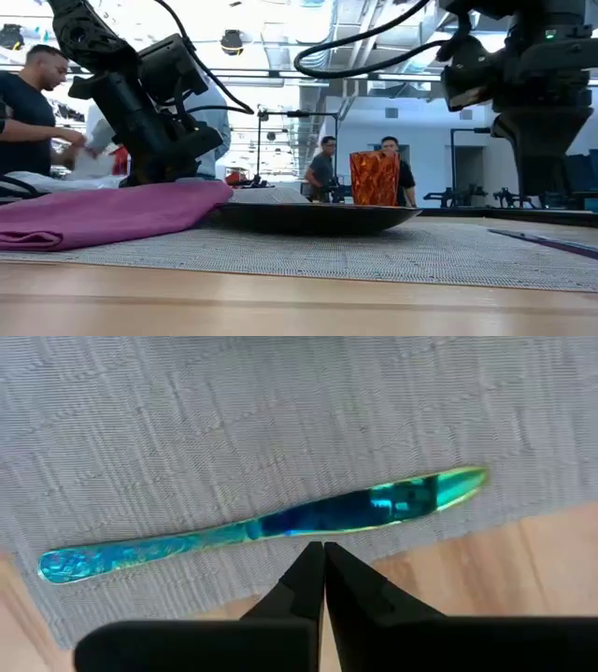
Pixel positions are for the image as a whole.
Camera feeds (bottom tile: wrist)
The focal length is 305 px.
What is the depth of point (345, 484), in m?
0.144
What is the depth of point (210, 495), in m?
0.150
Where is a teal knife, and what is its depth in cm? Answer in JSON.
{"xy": [271, 528], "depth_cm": 15.0}
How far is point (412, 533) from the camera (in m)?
0.146
